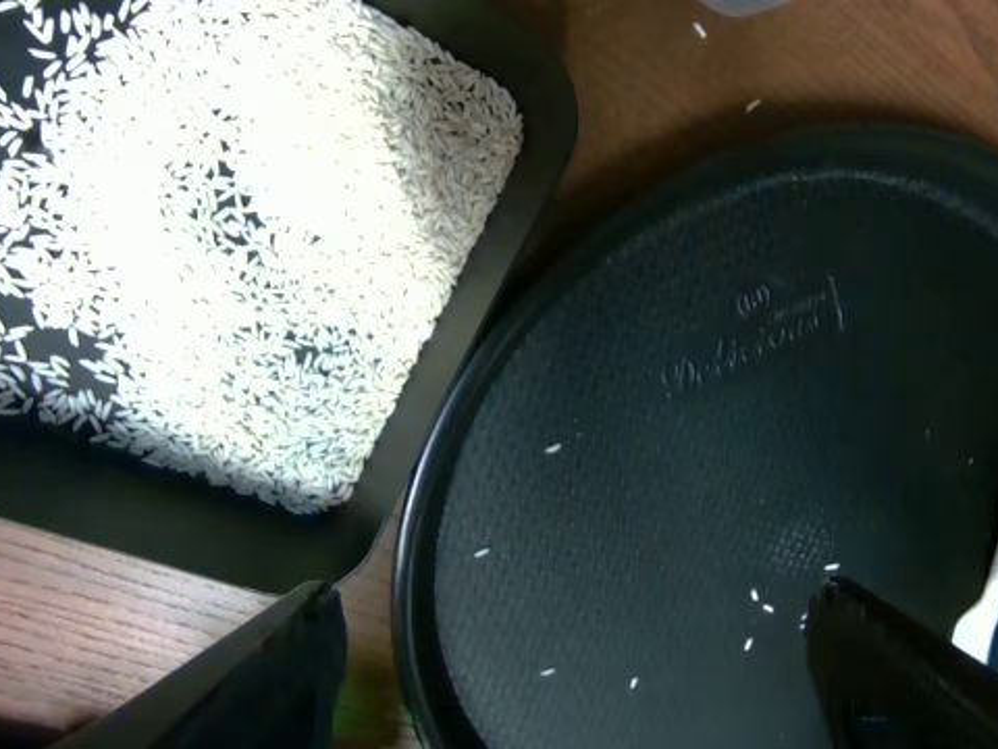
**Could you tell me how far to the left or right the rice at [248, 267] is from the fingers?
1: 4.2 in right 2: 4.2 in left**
2

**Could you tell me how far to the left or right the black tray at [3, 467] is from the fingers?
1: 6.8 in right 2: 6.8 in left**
2

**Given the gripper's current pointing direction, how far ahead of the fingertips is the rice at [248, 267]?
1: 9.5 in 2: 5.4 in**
2

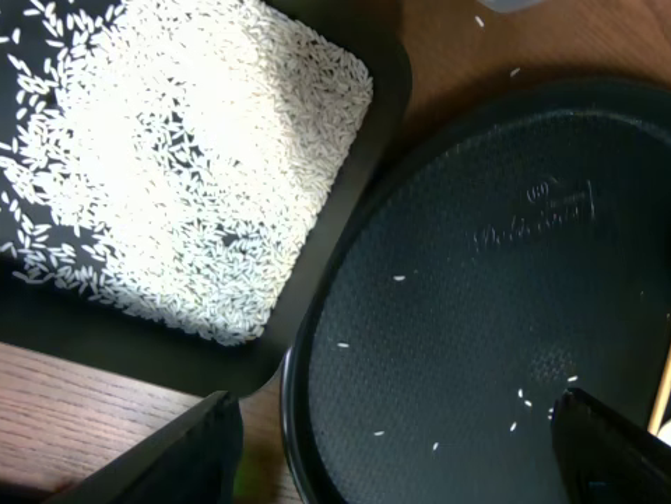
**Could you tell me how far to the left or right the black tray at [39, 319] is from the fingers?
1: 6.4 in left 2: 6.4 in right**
1

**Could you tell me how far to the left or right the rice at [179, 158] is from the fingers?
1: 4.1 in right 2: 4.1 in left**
2

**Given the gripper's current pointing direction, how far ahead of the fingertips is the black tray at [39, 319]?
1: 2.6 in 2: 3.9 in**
2

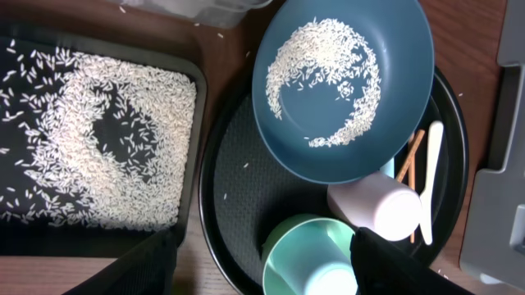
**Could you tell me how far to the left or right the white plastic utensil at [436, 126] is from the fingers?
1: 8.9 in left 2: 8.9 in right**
2

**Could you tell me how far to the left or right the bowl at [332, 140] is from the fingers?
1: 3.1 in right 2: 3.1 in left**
1

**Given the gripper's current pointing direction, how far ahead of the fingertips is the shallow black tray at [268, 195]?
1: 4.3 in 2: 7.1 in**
2

